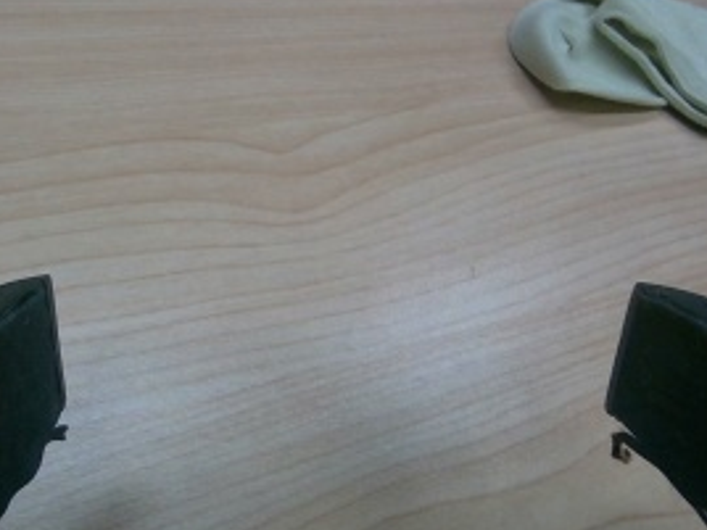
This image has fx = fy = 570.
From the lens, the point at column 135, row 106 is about 0.174 m away.
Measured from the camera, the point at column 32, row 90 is 0.169 m away.
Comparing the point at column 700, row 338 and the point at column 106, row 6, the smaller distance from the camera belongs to the point at column 700, row 338.
